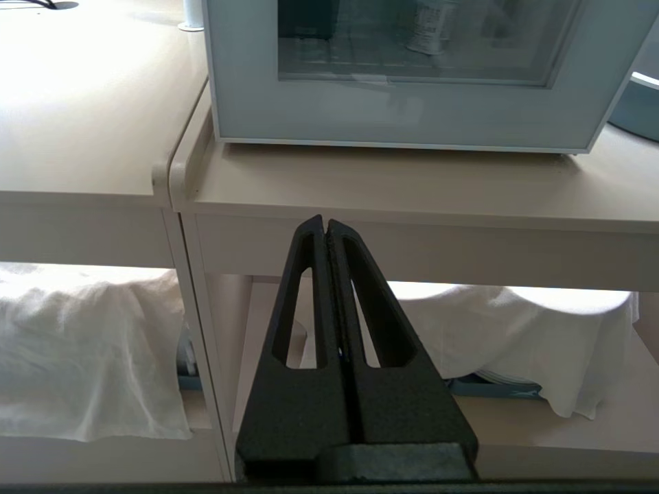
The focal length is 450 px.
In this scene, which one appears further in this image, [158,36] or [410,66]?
[158,36]

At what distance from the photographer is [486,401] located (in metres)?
0.827

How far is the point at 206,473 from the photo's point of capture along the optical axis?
2.819 feet

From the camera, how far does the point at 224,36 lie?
1.246 feet

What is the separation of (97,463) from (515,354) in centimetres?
80.1

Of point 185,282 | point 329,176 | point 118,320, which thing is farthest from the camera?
point 118,320

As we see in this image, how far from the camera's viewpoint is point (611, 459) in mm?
810

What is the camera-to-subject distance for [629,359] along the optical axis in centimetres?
93.0

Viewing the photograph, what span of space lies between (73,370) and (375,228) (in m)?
0.590

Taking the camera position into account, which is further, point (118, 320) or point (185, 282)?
point (118, 320)

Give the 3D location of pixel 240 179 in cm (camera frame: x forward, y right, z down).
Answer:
(42.5, -8.6, -6.5)

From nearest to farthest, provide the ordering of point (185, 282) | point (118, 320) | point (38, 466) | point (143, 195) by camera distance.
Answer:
point (143, 195), point (185, 282), point (118, 320), point (38, 466)

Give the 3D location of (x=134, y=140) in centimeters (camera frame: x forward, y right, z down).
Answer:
(45.9, -20.7, -11.3)

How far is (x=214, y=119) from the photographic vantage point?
42.7cm

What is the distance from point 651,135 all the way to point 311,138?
0.389 metres

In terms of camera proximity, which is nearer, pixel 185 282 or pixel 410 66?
pixel 410 66

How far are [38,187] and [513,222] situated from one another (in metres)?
0.436

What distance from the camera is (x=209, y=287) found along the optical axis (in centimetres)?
51.2

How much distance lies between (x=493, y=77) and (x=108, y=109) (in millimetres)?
416

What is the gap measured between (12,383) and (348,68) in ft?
2.476

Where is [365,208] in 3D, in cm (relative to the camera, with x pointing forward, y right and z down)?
(40.7, 3.1, -3.4)

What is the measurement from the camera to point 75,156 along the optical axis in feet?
1.409

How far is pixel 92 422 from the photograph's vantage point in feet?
2.335
